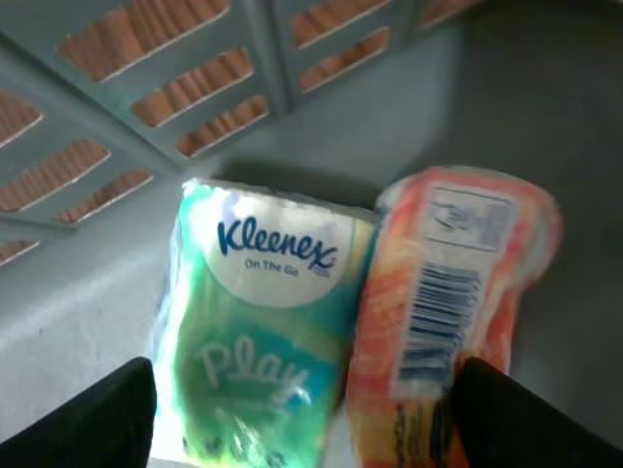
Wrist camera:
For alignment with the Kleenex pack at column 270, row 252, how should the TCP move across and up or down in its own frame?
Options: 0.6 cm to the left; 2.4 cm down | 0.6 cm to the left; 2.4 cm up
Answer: 0.6 cm to the left; 2.4 cm up
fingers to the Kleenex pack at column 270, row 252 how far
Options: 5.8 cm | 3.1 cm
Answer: 3.1 cm
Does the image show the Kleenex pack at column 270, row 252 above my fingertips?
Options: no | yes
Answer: yes
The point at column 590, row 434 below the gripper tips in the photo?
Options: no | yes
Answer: yes
